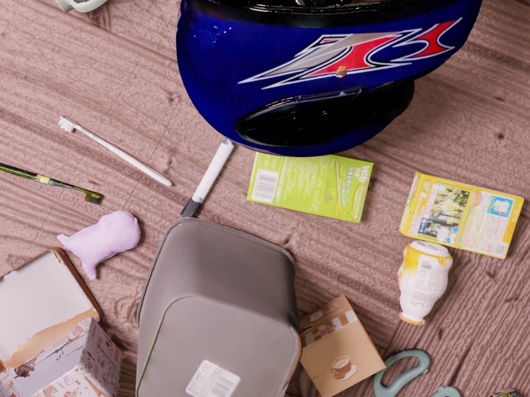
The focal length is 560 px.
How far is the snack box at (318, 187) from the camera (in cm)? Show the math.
Edges: (252, 169), (366, 193)
True size ≈ 15.9 cm
Size in pixels = √((366 - 252)² + (193 - 169)²) = 116 px
Distance = focal length · true size / size in pixels = 560 · 15.9 / 116 = 76.8 cm
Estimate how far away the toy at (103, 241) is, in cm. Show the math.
Edges: (77, 257), (130, 213)
True size ≈ 9.6 cm
Size in pixels = √((130 - 77)² + (257 - 213)²) = 69 px
Distance = focal length · true size / size in pixels = 560 · 9.6 / 69 = 77.9 cm
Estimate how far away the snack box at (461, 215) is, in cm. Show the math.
Edges: (406, 202), (515, 228)
True size ≈ 15.0 cm
Size in pixels = √((515 - 406)² + (228 - 202)²) = 112 px
Distance = focal length · true size / size in pixels = 560 · 15.0 / 112 = 75.0 cm
